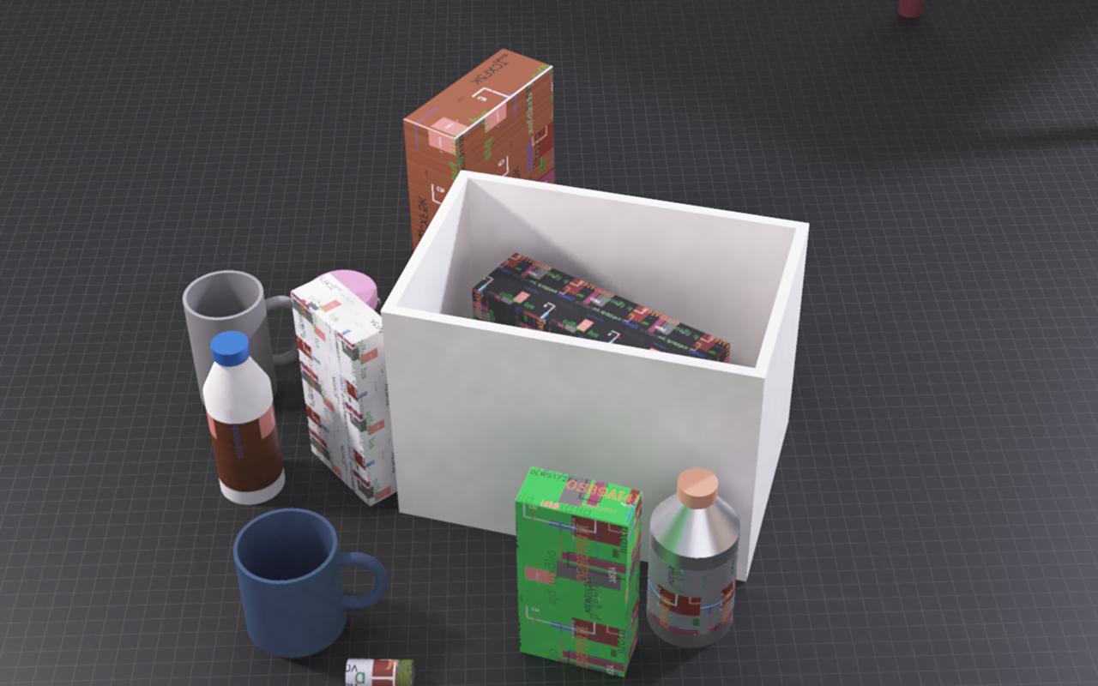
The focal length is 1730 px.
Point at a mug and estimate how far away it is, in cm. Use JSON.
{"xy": [304, 600], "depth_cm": 131.5}
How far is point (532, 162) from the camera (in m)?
1.644
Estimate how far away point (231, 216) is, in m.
1.810
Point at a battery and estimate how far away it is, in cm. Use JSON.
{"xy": [380, 672], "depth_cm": 130.9}
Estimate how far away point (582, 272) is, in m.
1.503
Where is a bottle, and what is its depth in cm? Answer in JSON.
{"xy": [243, 423], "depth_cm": 142.4}
